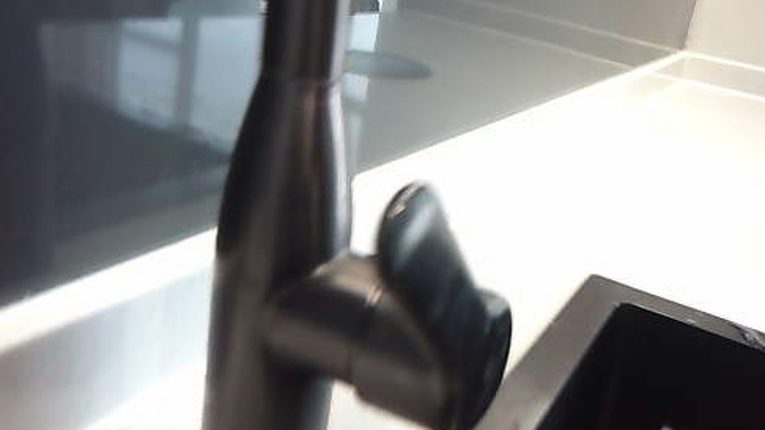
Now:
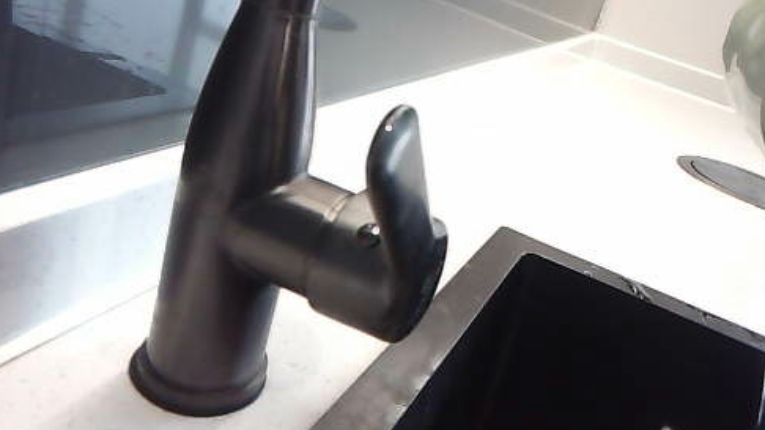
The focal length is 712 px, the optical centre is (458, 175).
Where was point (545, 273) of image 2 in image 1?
[644, 323]
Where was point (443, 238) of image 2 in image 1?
[504, 313]
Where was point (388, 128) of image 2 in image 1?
[398, 209]
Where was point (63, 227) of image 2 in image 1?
[107, 324]
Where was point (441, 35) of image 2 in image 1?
[514, 73]
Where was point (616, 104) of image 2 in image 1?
[714, 125]
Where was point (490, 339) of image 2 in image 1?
[586, 403]
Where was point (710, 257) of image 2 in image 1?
out of view
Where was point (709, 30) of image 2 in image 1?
out of view
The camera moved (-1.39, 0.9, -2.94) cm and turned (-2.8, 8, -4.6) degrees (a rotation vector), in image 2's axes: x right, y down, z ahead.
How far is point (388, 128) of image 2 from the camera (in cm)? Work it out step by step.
In image 1: (398, 209)
Lens distortion: small
Corrected for the turn = (398, 209) rotated by (2.8, -8, 4.6) degrees = (295, 165)
Disparity in x = 295 − 388 = -93 px
Pixels from centre = 295 − 458 = -163 px
Depth = (focal length × move right − pixels from centre × move ahead) / disparity = (712 × (-1.39) − (-163) × (-2.94)) / (-93) = (-989.68 − 479.22) / (-93) = -1468.9 / (-93) = 15.8 cm
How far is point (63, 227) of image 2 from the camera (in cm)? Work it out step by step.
In image 1: (107, 324)
Lens distortion: small
Corrected for the turn = (107, 324) rotated by (2.8, -8, 4.6) degrees = (-34, 264)
Disparity in x = -34 − 63 = -97 px
Pixels from centre = -34 − 458 = -492 px
Depth = (focal length × move right − pixels from centre × move ahead) / disparity = (712 × (-1.39) − (-492) × (-2.94)) / (-97) = (-989.68 − 1446.48) / (-97) = -2436.16 / (-97) = 25.1 cm
